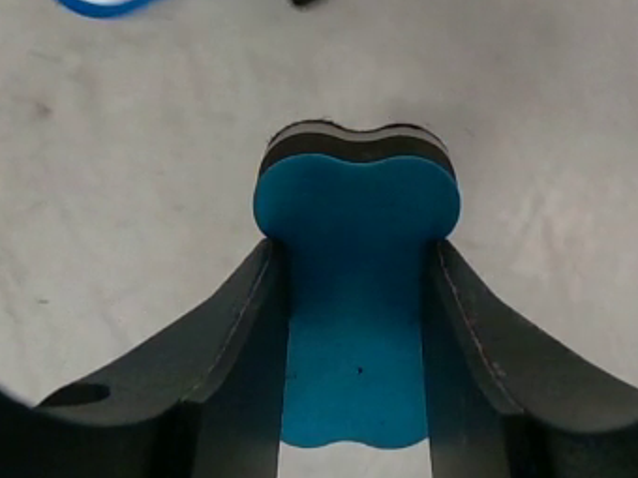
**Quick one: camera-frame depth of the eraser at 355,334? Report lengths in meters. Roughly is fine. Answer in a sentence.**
From the lens, the eraser at 355,334 is about 0.15 meters away.

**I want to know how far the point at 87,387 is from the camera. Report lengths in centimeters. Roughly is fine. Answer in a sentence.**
The point at 87,387 appears at a camera distance of 8 centimeters.

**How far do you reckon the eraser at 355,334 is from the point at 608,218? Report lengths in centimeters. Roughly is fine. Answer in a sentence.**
From the eraser at 355,334 to the point at 608,218 it is 16 centimeters.

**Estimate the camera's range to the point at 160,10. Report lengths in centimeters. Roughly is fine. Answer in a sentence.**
From the lens, the point at 160,10 is about 29 centimeters away.

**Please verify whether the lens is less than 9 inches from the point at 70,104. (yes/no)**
no

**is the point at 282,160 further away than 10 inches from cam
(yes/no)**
no

